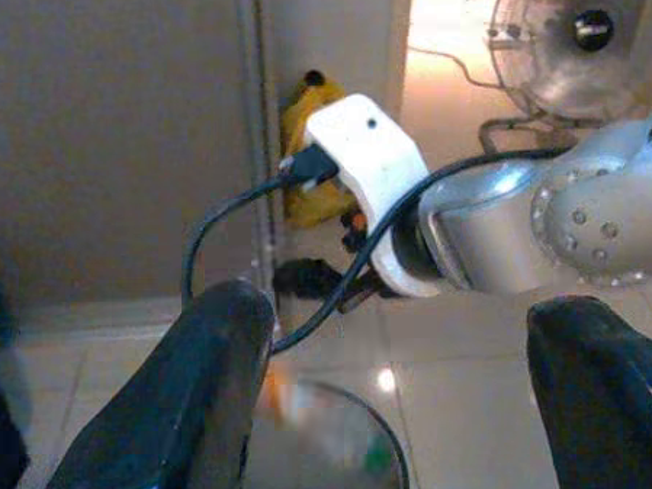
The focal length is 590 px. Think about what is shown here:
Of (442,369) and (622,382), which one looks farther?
(442,369)

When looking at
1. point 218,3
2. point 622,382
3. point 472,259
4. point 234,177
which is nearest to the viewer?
point 622,382

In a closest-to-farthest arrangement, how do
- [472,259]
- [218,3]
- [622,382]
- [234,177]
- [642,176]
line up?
1. [622,382]
2. [642,176]
3. [472,259]
4. [218,3]
5. [234,177]

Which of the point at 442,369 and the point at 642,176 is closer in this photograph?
the point at 642,176

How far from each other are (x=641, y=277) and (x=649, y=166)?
4.5cm

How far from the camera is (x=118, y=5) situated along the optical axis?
707 millimetres

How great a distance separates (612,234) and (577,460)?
0.15 meters

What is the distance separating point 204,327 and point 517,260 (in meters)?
0.19

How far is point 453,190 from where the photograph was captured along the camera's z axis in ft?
0.89

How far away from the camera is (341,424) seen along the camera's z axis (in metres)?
0.73

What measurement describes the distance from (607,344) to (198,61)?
0.76 m

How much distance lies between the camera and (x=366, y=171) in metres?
0.29

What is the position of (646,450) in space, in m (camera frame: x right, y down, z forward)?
(0.036, 0.023, 0.064)

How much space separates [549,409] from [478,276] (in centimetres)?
17.0

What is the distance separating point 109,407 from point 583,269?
0.656 ft

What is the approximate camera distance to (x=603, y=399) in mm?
74

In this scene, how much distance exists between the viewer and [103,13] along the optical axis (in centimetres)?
71.2

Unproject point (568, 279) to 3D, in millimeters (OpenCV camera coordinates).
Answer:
(99, 14, 237)

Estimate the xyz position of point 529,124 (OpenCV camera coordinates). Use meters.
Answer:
(0.476, -0.282, 1.367)

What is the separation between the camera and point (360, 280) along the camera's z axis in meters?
0.31

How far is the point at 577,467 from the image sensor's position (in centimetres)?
8.2

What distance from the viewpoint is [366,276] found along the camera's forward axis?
1.012ft
